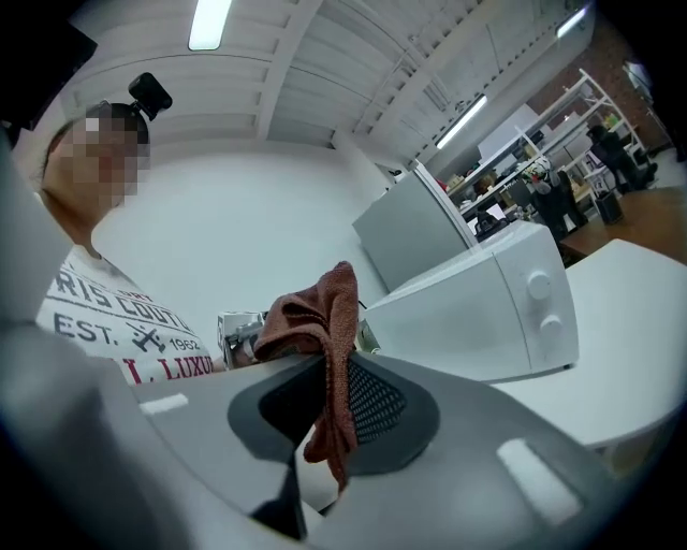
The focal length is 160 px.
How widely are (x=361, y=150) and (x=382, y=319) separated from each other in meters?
1.836

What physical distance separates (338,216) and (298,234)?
16.01 inches

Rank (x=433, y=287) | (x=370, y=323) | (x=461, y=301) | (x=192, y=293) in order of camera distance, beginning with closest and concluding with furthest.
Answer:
(x=461, y=301) → (x=433, y=287) → (x=370, y=323) → (x=192, y=293)

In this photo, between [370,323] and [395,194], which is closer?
[370,323]

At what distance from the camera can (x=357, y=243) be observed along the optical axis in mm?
1228

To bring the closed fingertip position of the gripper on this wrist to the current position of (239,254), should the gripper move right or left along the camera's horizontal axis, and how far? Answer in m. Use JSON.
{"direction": "left", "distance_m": 0.533}

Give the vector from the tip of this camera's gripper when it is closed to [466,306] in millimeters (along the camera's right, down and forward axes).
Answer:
(235, 10, 144)

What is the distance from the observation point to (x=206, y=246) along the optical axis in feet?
2.303

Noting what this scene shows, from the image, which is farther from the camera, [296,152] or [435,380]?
[296,152]

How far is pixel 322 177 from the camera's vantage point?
138.4 cm

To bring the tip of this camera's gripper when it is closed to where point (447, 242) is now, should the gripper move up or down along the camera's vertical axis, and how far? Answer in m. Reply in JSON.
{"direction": "up", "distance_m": 0.201}

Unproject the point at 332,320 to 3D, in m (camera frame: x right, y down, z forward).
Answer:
(-0.005, 0.029, 0.093)

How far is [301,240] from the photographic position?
0.998 meters

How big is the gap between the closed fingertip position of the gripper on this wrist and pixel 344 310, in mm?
33

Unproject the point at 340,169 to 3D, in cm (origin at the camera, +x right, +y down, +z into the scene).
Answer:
(-0.8, -113.0, 160.9)

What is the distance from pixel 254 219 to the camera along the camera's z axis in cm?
89.9

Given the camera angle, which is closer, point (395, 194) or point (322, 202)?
point (395, 194)

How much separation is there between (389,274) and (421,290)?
0.671m

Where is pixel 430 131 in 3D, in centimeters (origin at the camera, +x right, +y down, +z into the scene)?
(164.8, -259.0, 220.5)

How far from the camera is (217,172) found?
0.887 metres

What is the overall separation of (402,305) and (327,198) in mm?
1187

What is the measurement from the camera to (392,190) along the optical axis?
33.33 inches

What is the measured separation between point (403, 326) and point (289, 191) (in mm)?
1184

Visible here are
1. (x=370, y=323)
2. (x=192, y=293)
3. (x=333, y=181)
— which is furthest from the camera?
(x=333, y=181)

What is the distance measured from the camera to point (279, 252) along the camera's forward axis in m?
0.894

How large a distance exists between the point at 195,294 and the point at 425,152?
410.3cm

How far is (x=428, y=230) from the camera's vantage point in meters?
0.766
